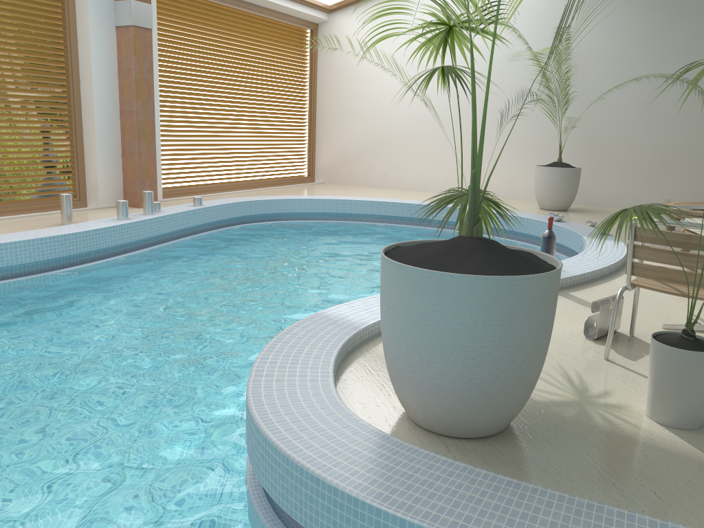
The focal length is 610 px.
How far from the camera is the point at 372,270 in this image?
595 cm

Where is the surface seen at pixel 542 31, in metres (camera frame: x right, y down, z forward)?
(3.03, -3.71, 9.72)

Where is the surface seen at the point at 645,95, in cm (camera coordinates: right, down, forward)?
(443, -253, 918)

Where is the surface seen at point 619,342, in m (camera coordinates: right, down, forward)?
(1.46, 0.43, 3.34)

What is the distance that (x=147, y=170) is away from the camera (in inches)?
306

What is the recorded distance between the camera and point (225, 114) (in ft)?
32.9

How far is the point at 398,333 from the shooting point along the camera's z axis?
2148 mm

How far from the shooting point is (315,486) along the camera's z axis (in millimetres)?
1828

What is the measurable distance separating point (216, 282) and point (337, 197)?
13.2 ft

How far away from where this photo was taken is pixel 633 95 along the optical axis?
364 inches

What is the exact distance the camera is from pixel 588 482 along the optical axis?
1974mm

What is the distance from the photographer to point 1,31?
673 centimetres

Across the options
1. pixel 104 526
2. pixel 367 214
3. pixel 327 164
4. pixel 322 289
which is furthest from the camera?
pixel 327 164

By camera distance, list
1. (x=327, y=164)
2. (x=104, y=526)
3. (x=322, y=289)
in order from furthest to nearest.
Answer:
(x=327, y=164)
(x=322, y=289)
(x=104, y=526)

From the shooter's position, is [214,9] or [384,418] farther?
[214,9]

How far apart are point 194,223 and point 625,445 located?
19.7 ft

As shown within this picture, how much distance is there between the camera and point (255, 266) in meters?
5.95

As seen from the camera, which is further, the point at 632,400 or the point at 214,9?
the point at 214,9

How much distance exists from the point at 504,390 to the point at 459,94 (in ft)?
30.2

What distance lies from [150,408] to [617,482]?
2066 millimetres

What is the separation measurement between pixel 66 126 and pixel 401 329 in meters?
17.3

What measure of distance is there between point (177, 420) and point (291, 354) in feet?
2.03

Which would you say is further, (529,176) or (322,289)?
(529,176)
